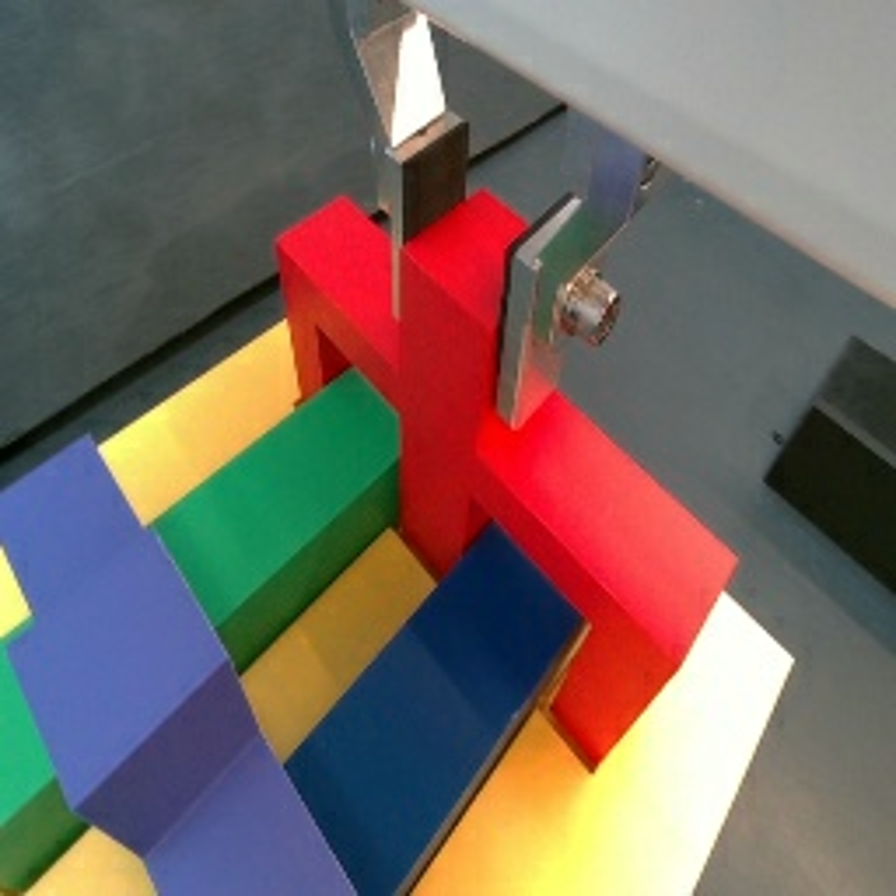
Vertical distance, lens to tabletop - 231 millimetres
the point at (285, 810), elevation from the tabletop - 98 millimetres
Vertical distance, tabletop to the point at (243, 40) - 84 millimetres
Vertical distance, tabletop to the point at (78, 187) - 61 millimetres
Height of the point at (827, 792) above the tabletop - 0 millimetres
